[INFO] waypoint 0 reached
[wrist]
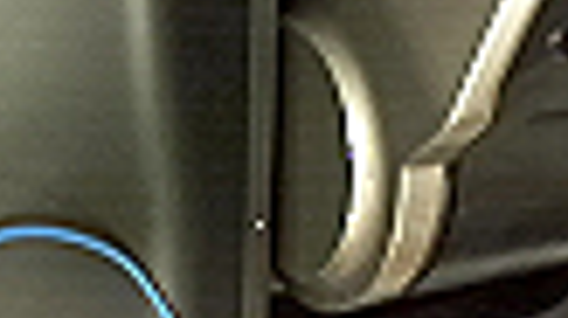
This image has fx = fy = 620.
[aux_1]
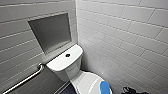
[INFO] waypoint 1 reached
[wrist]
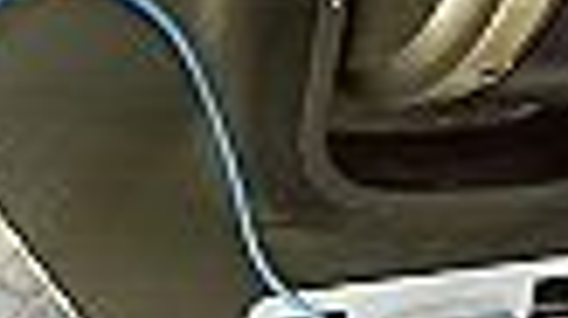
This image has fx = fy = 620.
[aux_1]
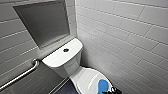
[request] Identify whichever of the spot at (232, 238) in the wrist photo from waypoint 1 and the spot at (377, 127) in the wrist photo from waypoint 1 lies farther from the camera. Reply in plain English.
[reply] The spot at (377, 127) in the wrist photo from waypoint 1.
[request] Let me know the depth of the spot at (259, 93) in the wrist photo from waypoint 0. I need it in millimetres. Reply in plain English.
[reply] The camera is 233 mm from the spot at (259, 93) in the wrist photo from waypoint 0.
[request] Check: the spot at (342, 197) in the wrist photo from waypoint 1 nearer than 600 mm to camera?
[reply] yes
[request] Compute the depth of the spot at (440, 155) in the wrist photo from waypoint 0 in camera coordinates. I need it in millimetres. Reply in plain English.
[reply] Looks like 201 mm.
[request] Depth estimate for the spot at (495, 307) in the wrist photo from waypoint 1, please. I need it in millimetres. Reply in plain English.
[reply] It's 339 mm away.
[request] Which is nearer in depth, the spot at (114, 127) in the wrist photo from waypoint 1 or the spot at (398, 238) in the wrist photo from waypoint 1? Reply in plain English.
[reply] The spot at (114, 127) in the wrist photo from waypoint 1, it seems.
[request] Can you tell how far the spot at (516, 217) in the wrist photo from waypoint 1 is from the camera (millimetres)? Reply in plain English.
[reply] Its depth is about 333 mm.
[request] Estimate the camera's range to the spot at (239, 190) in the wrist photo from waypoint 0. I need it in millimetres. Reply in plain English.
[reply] It's roughly 243 mm from the lens.
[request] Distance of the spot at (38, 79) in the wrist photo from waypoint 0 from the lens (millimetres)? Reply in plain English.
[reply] Close to 232 mm.
